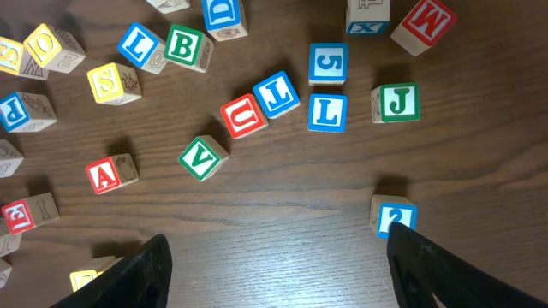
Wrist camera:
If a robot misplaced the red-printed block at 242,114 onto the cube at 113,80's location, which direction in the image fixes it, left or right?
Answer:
right
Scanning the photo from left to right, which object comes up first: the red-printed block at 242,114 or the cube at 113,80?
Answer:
the cube
